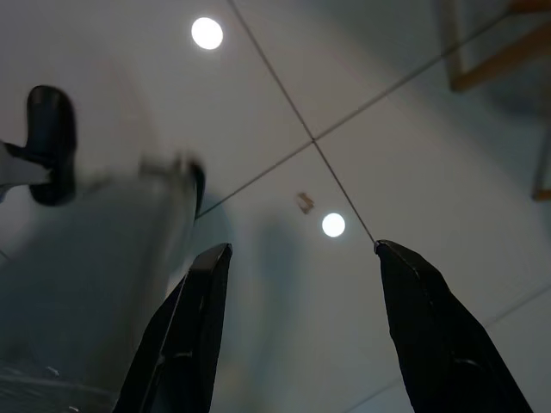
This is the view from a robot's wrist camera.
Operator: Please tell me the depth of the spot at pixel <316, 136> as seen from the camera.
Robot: Around 70 cm
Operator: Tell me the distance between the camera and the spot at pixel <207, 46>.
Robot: Around 64 cm
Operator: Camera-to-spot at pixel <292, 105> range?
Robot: Around 68 cm
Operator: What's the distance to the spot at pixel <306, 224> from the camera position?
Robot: Around 73 cm
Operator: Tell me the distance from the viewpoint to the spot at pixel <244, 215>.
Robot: Around 70 cm
